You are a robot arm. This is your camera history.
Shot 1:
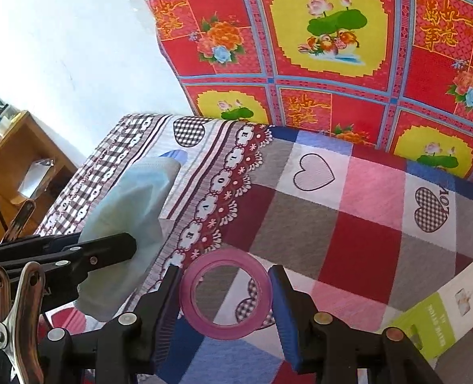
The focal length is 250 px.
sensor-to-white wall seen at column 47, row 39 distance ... 0.356 meters
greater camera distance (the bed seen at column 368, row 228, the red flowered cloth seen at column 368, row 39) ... the bed
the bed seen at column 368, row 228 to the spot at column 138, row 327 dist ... 0.233 meters
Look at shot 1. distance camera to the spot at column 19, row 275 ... 0.077 meters
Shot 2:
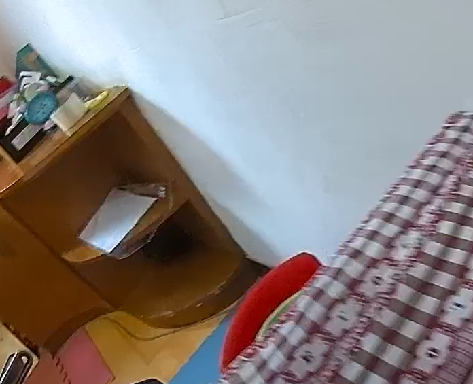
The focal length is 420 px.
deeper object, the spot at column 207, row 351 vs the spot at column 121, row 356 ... the spot at column 121, row 356
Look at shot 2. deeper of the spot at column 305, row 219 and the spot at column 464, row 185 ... the spot at column 305, row 219
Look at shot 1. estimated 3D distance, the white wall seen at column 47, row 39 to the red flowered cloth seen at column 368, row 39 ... 0.616 meters
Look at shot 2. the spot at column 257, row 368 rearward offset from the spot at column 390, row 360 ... 0.055 meters
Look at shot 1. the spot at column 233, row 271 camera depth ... 0.237 meters
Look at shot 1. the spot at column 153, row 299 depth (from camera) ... 0.085 meters
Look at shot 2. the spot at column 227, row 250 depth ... 1.405 meters
